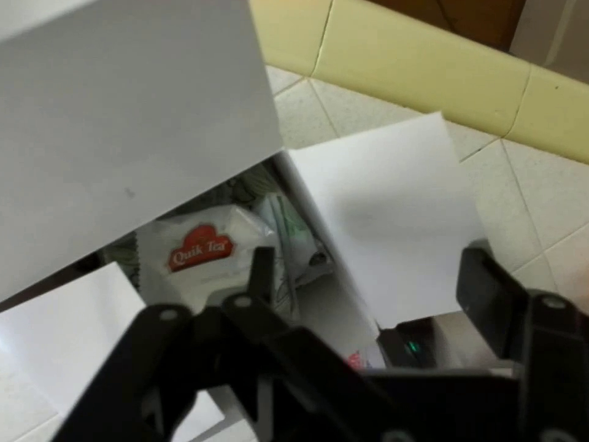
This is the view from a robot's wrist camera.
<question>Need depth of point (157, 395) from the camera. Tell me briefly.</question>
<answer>Roughly 3.5 in.</answer>
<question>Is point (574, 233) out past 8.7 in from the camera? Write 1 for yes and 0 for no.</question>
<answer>1</answer>
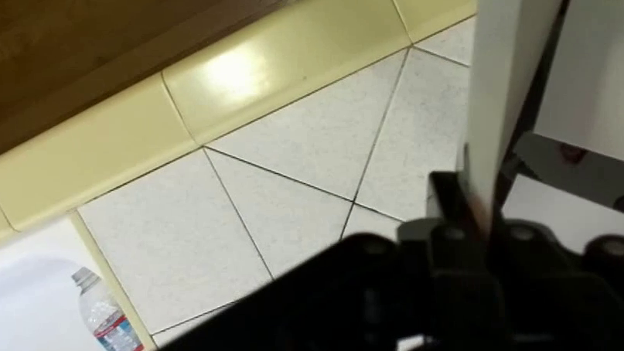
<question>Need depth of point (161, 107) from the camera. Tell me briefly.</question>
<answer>Roughly 14.9 in.</answer>
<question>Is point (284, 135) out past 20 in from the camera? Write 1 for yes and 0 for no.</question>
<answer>0</answer>
